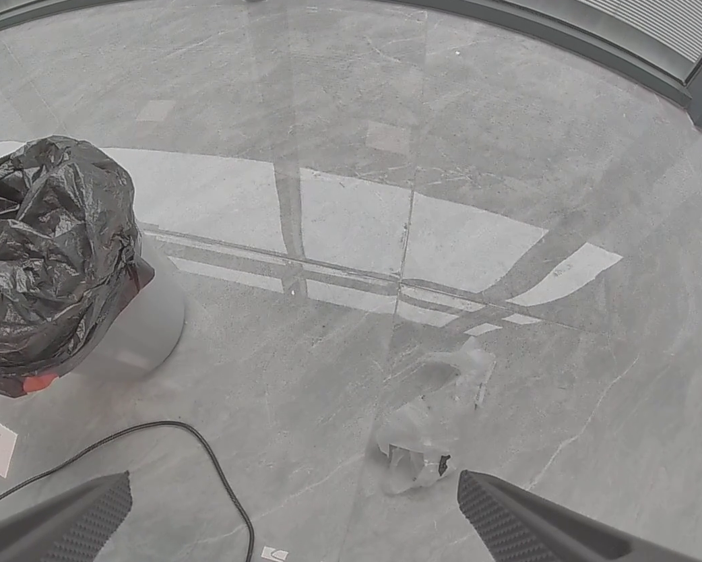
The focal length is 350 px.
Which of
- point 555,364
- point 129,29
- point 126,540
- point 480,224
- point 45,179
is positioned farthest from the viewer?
point 129,29

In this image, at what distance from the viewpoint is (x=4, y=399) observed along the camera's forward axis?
35.9 centimetres

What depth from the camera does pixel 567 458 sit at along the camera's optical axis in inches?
16.76

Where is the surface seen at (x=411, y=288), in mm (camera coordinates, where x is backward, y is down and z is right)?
(-506, 11, 88)

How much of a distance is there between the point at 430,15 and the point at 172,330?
1.064 meters

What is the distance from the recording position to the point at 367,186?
575mm

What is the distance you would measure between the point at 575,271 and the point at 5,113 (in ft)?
4.591

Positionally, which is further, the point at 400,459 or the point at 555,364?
the point at 555,364

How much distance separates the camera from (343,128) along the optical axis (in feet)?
2.071

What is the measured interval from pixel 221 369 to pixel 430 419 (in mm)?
268

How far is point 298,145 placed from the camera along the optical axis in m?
0.603

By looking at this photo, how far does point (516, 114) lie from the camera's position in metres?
0.707

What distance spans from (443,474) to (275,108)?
68.3 centimetres

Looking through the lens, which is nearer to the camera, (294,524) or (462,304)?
(294,524)

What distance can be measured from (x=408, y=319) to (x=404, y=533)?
0.277 meters

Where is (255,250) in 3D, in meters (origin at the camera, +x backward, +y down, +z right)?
(-0.507, -0.047, -0.141)

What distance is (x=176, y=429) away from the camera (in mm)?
388

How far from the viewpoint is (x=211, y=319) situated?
45.6 centimetres

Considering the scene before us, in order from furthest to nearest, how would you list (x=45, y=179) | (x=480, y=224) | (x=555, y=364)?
1. (x=480, y=224)
2. (x=555, y=364)
3. (x=45, y=179)

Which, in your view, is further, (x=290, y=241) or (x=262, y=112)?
(x=262, y=112)

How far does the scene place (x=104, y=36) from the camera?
2.559 feet

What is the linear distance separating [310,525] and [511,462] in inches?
10.72

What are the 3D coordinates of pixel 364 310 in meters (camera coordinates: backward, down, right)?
(-0.484, 0.041, 0.019)
